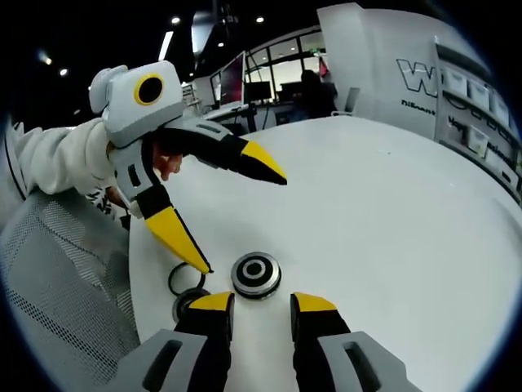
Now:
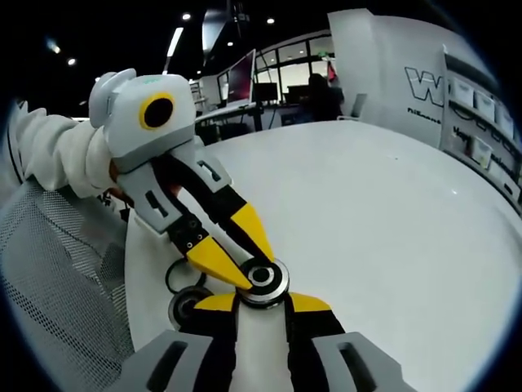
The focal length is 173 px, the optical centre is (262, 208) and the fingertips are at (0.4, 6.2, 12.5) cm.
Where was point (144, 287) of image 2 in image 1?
[149, 291]
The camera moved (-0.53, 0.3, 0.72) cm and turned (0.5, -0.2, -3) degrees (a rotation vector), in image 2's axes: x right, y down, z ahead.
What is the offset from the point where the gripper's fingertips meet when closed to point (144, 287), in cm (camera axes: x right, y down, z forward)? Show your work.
In image 1: (149, 291)
Lens distortion: too large to triangulate
Depth ≈ 13.4 cm
Right of the camera ≈ -12.2 cm
Down from the camera ≈ 8.2 cm
Offset = (right, down, depth) − fingertips = (-12.2, 8.2, 13.4) − (0.4, 6.2, 12.5) = (-12.6, 2.0, 0.9) cm
Between the fingers? no
